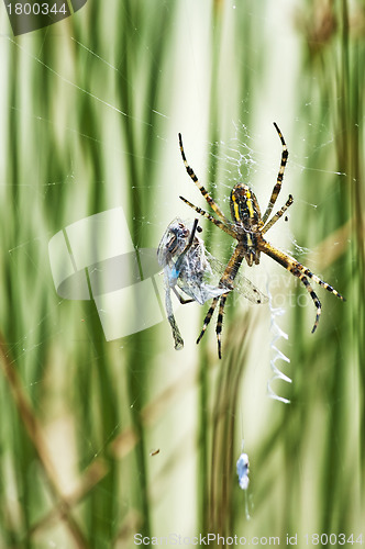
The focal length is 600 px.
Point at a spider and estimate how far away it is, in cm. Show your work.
Location: (251, 238)
Edge pixels: (180, 135), (312, 331)
Size in pixels = √((312 - 180)² + (331 - 135)²) = 236 px
Physical size ≈ 4.0 cm
Depth = focal length × physical size / size in pixels = 600 × 4.0 / 236 = 10.2 cm
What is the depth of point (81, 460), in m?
0.10
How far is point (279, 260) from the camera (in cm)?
10.3
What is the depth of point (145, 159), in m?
0.10
